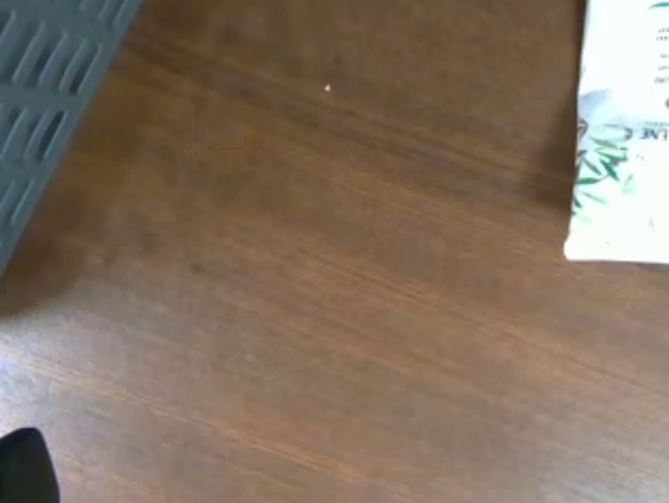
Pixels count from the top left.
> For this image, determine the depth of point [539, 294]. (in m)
0.373 m
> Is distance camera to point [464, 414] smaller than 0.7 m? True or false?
True
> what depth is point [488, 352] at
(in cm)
37.9 cm
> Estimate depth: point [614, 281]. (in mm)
368 mm
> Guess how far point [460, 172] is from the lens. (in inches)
14.6 in
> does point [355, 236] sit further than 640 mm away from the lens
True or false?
False
